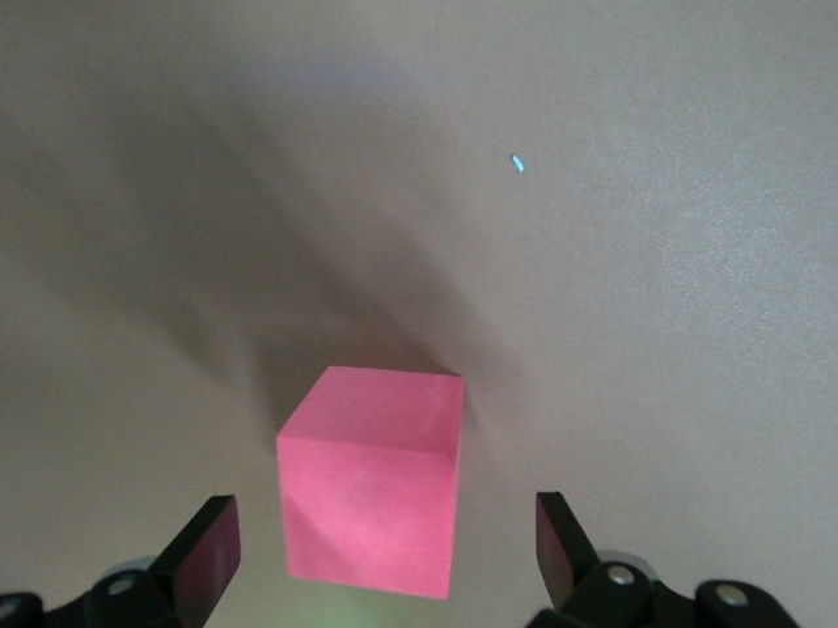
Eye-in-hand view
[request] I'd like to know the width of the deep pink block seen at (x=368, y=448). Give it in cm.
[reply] 5.6 centimeters
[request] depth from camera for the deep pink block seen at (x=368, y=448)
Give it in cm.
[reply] 15.3 centimeters
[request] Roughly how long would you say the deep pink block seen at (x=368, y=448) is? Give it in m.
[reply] 0.079 meters
